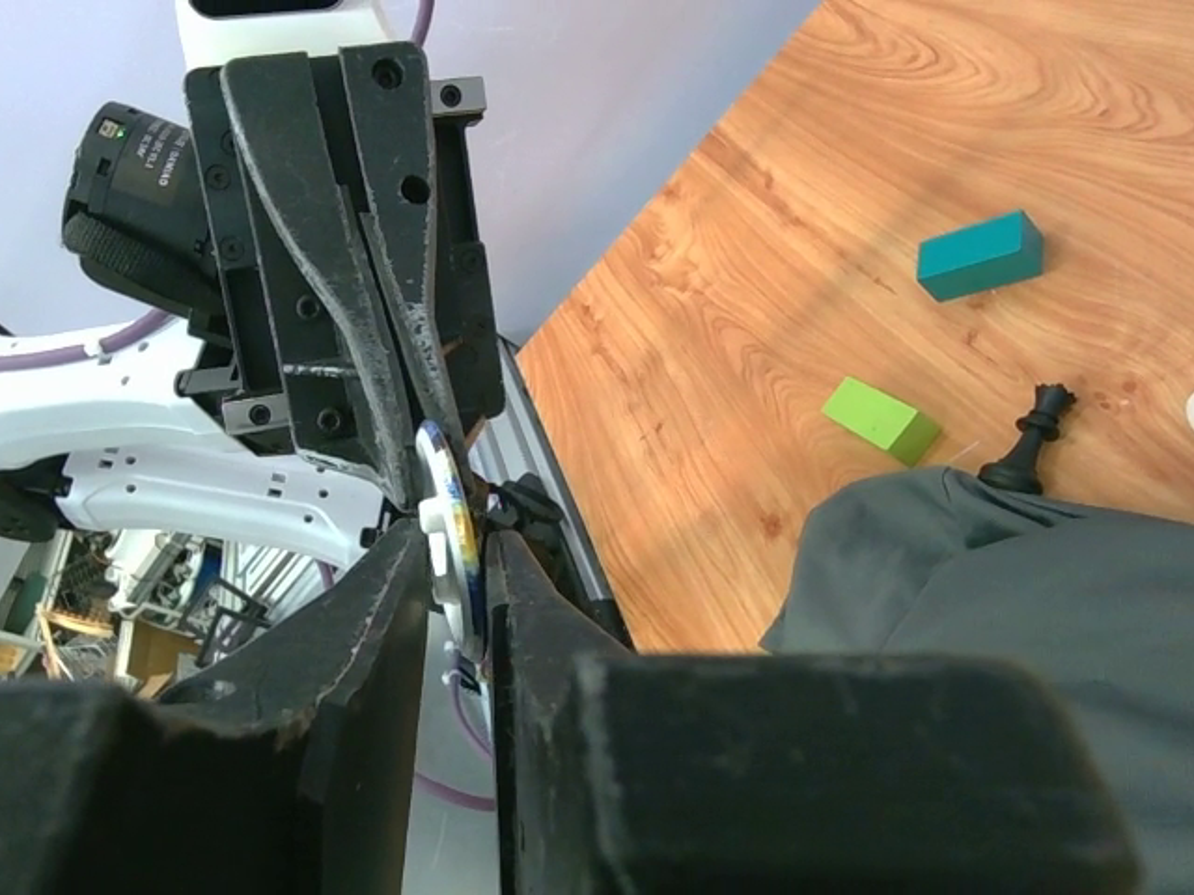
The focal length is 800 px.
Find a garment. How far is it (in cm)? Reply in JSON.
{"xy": [1125, 601], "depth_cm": 28.1}
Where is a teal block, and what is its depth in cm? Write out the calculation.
Position in the image: (987, 256)
Opposite edges: (969, 226), (989, 288)
Apparent size = √((989 - 969)² + (288 - 226)²) = 65 px
Physical size ≈ 3.3 cm
Depth = focal length · physical size / apparent size = 800 · 3.3 / 65 = 40.6 cm
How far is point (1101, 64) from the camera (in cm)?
41.3
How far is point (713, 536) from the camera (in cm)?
48.6
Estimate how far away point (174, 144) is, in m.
0.268
